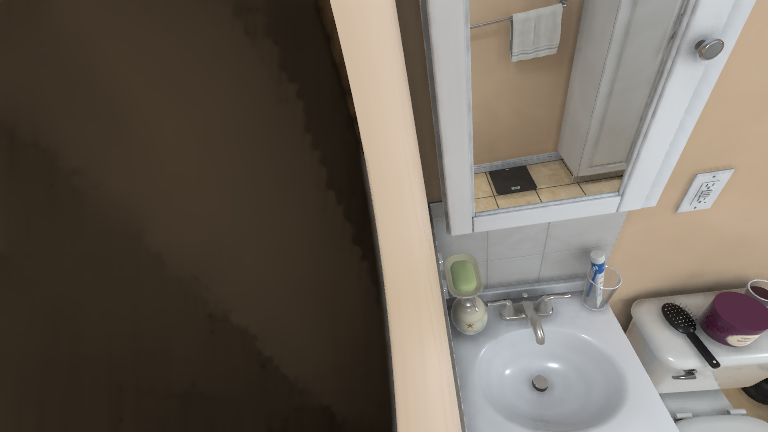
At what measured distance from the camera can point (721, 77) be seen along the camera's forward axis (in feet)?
1.92

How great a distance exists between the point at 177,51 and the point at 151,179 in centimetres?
7.8

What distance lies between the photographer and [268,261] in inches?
9.36

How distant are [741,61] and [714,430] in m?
1.12

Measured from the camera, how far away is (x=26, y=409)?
3.65 inches

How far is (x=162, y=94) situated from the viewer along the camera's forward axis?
0.16 metres

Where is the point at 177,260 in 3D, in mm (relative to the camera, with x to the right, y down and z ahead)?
(-97, 21, 155)

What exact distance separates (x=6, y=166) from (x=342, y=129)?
46.1 cm

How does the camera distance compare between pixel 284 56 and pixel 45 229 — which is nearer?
pixel 45 229

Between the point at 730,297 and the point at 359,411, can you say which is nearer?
the point at 359,411

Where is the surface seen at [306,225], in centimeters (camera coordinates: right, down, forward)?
(-7.5, 0.9, 32.0)

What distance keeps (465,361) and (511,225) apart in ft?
1.54

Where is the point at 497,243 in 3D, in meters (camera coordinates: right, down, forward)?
(0.303, 0.074, 0.883)

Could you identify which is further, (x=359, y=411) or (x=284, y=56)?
(x=359, y=411)

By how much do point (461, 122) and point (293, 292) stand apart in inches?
14.70

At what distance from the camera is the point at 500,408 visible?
879 millimetres

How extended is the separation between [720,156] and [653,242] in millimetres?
277

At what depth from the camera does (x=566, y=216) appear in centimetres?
65.6

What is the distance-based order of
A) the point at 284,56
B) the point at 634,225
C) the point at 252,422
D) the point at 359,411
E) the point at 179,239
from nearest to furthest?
the point at 179,239, the point at 252,422, the point at 284,56, the point at 359,411, the point at 634,225

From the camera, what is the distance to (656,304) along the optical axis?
103.2cm

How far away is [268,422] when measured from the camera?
207 mm

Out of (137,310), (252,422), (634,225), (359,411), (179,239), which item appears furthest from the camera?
(634,225)

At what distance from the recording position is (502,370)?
98.1 cm
